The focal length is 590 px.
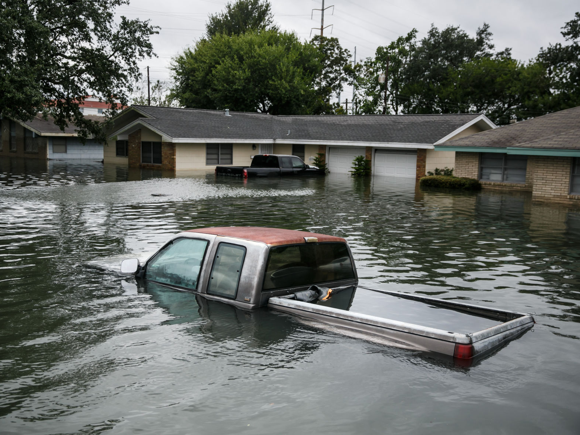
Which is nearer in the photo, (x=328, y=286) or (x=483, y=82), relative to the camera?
(x=328, y=286)

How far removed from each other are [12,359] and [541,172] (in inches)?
1013

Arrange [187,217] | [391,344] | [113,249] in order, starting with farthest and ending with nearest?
[187,217], [113,249], [391,344]

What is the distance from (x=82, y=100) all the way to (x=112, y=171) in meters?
5.15

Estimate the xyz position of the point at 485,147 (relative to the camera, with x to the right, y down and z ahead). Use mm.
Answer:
(10346, -3678, 31146)

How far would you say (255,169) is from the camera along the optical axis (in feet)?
114

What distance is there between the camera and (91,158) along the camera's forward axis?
5373 cm

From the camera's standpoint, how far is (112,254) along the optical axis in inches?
476

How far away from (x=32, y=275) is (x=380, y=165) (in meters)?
32.1

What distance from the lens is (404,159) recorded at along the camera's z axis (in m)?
38.7

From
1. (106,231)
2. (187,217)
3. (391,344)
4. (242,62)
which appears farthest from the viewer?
(242,62)

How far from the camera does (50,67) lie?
30500 mm

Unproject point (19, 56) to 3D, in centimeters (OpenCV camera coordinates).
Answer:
(-1345, -799, 2889)

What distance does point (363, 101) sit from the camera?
70.2m

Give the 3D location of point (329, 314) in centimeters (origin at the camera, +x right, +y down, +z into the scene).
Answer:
(46, 111, 669)

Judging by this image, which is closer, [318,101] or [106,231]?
[106,231]

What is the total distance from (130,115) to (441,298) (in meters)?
39.2

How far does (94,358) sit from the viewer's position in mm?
6281

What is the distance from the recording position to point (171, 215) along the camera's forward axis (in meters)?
18.2

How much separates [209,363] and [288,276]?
1.71 metres

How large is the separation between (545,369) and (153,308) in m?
4.91

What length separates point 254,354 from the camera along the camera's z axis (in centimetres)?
643

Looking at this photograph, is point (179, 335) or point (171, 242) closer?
point (179, 335)
